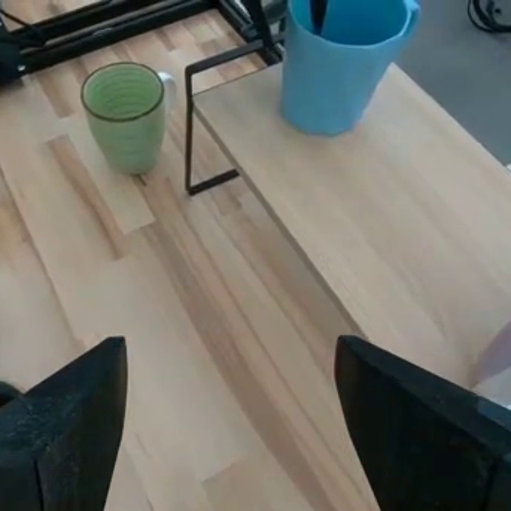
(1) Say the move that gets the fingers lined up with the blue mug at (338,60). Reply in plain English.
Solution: Lining the jaws up with the blue mug at (338,60) requires a translation of 9.4 cm to the right and 7.6 cm up.
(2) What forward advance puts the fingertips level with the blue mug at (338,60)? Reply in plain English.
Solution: The axial distance from the jaws to the blue mug at (338,60) is 28.1 cm.
